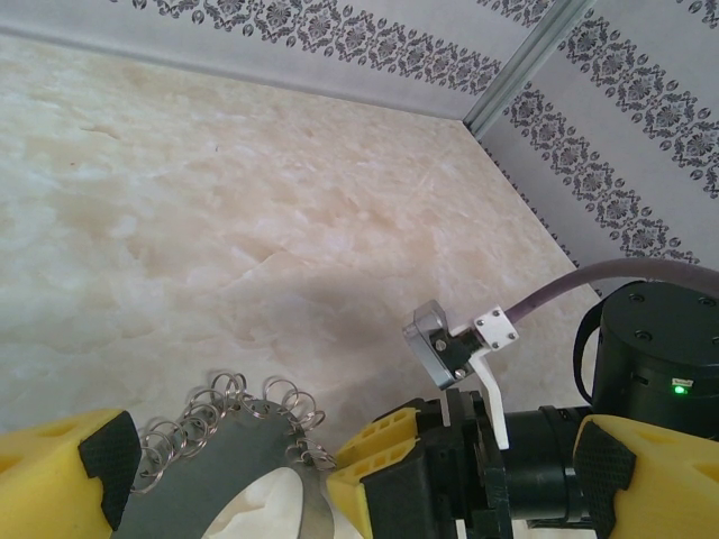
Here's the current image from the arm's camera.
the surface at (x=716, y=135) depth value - 0.588 m.
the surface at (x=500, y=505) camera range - 0.204 m.
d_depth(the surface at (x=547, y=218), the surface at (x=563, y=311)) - 0.215 m.
